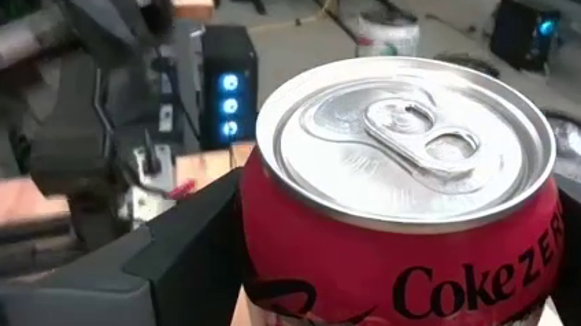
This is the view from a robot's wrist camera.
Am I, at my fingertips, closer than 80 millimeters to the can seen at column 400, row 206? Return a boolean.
true
